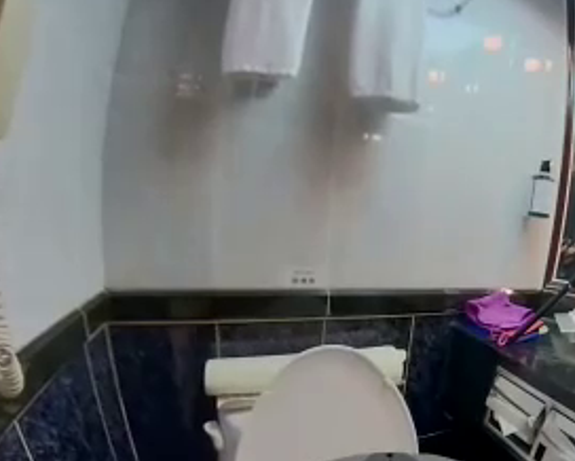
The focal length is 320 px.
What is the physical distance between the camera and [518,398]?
1.560ft

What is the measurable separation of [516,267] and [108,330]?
103.6cm

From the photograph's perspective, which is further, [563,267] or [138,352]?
[563,267]

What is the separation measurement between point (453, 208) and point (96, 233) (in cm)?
76.9

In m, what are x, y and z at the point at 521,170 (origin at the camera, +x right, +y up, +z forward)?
(0.622, 0.194, 0.729)

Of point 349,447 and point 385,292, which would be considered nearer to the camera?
point 349,447

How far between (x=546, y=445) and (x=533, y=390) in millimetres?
116

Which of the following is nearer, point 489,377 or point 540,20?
point 489,377

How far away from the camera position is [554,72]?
72.3 centimetres

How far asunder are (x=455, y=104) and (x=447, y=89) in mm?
41

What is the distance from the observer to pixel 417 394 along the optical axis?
2.432ft

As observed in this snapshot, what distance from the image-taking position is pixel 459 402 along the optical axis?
67.0cm

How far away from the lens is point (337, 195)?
0.677 meters

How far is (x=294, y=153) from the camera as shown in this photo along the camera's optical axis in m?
0.660

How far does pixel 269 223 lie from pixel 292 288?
0.477ft

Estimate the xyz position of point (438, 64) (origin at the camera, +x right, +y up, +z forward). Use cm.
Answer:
(33.2, 41.3, 68.2)

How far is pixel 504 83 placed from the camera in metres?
0.706

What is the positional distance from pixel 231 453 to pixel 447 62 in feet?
3.171

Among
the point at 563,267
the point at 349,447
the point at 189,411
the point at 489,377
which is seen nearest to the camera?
the point at 349,447

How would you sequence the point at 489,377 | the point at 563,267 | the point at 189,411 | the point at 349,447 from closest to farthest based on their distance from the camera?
the point at 349,447 < the point at 489,377 < the point at 189,411 < the point at 563,267

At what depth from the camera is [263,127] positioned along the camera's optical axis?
0.649 m

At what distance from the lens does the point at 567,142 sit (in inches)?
29.02

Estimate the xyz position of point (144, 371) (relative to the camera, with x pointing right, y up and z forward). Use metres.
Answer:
(-0.319, -0.285, 0.653)
